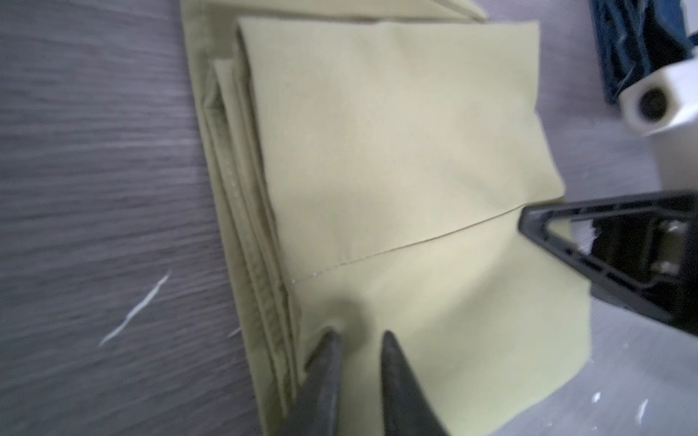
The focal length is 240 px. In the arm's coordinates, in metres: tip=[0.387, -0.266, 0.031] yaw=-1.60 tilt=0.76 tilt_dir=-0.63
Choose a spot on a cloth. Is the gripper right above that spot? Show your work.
Cloth: at (415, 253)
Spot straight below the gripper: (351, 346)
Offset right in the image ~ 0.028 m
Offset up in the image ~ 0.034 m
Image right, in the arm's axes = (cos(yaw), sin(yaw)) = (cos(-1.60), sin(-1.60)) = (-0.029, -1.000)
Image up, in the arm's axes = (-sin(yaw), cos(yaw)) = (1.000, -0.029)
Move = offset right * image right + offset up * image up = 0.028 * (-0.029, -1.000) + 0.034 * (1.000, -0.029) = (0.033, -0.029) m
New position = tip + move = (0.387, -0.266) + (0.033, -0.029) = (0.420, -0.295) m
Length of the move = sqrt(0.033**2 + (-0.029)**2) = 0.044 m
Lined up (within 0.02 m)? 0.044 >= 0.02, so no
